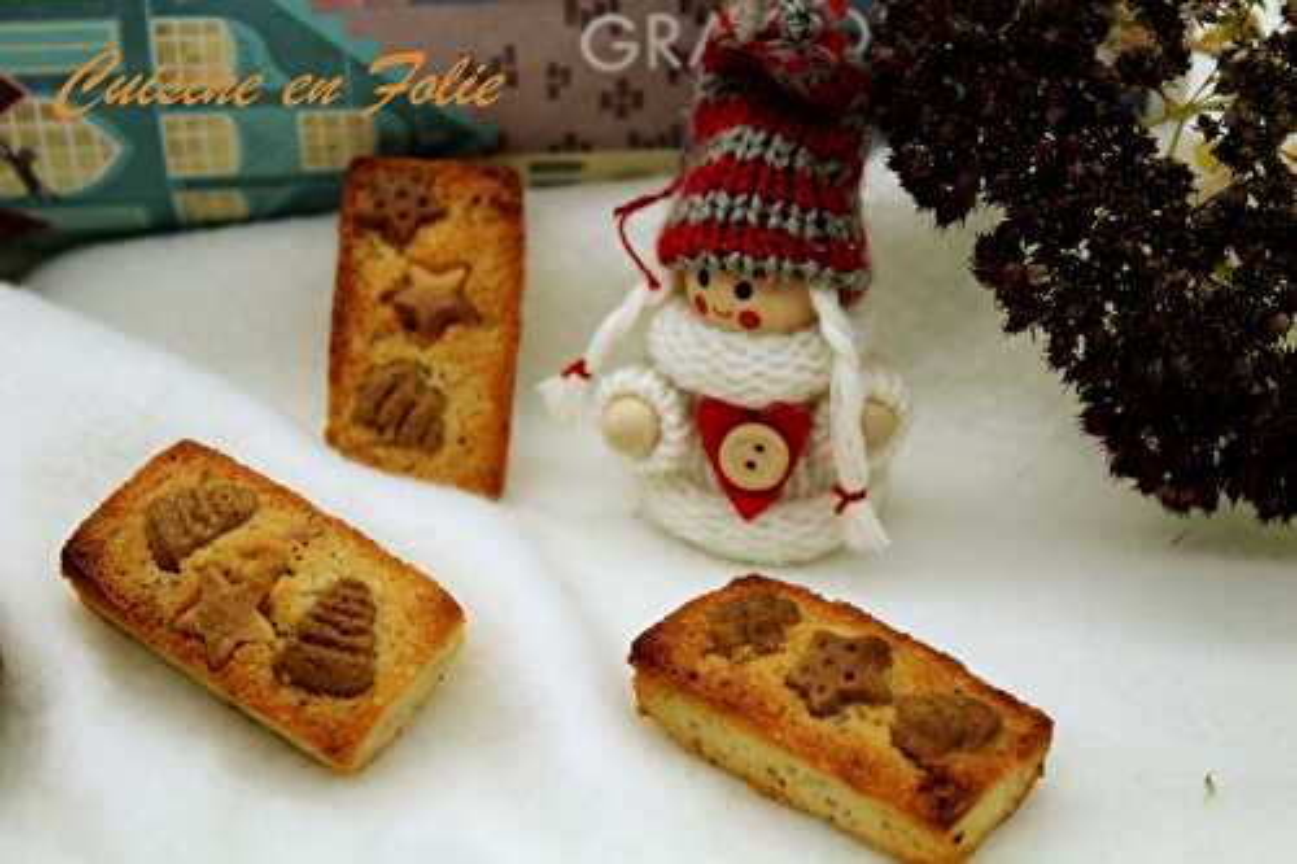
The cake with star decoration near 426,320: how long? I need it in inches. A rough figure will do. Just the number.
3

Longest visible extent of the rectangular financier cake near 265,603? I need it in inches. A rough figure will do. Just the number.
3

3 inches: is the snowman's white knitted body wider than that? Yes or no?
No

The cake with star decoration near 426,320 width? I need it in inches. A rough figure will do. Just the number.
2

